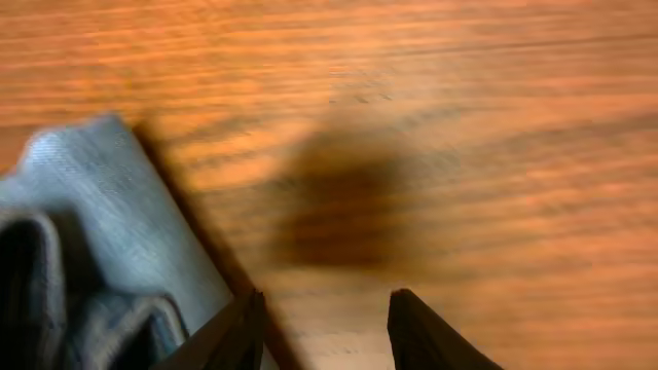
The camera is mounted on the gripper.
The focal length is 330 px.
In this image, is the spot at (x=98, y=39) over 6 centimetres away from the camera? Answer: yes
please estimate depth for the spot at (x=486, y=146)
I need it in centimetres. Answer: 11.4 centimetres
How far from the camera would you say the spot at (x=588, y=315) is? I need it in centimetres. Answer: 11.3 centimetres
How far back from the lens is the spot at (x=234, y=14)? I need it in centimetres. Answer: 12.1 centimetres
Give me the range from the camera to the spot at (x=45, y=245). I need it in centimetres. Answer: 11.1 centimetres
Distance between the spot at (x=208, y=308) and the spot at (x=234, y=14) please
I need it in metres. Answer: 0.105 metres
